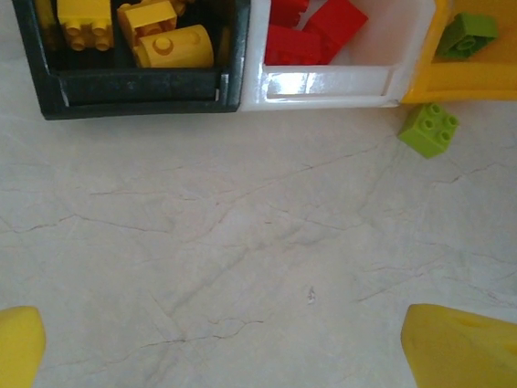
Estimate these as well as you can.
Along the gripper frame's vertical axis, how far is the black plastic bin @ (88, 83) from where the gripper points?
1.5 inches up
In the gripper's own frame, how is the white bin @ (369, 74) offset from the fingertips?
4.0 inches right, 1.4 inches up, 7.2 inches forward
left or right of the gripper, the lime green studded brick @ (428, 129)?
Right
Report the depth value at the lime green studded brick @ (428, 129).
10.5 inches
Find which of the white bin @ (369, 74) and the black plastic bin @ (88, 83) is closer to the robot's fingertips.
The black plastic bin
